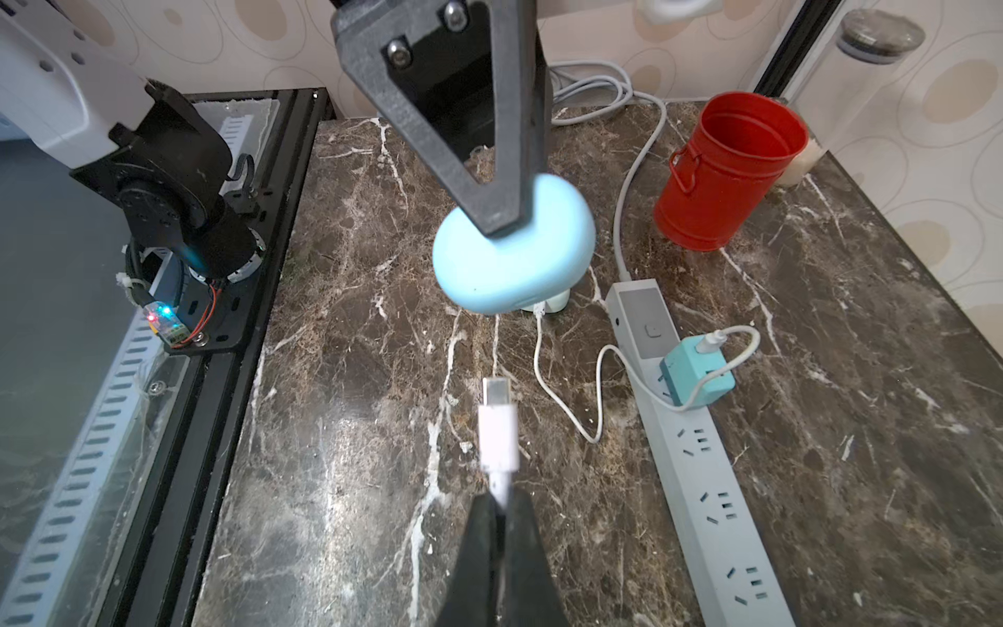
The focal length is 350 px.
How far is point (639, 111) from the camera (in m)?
0.523
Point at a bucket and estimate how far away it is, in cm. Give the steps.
Location: (750, 134)
Endpoints: (689, 141), (761, 199)
Size in pixels = sqrt((761 - 689)^2 + (199 - 141)^2) = 92 px
True size: about 8.9 cm
Depth = focal length * true size / size in pixels = 350 * 8.9 / 92 = 33.9 cm
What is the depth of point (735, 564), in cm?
23.1
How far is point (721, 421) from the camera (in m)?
0.307
